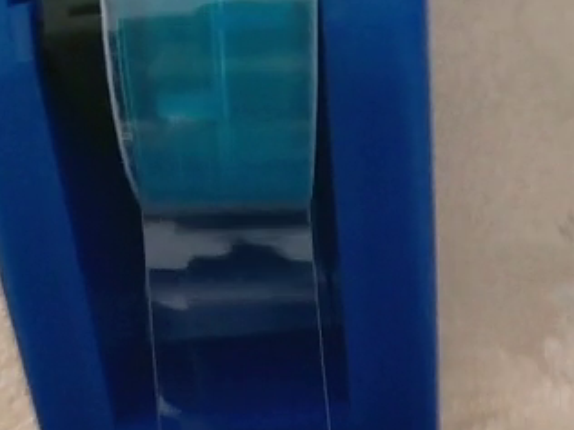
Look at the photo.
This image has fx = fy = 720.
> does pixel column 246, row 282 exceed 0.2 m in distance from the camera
no
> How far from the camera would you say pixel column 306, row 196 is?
0.079 m
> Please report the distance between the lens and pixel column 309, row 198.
0.080 m
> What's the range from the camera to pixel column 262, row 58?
0.070 m
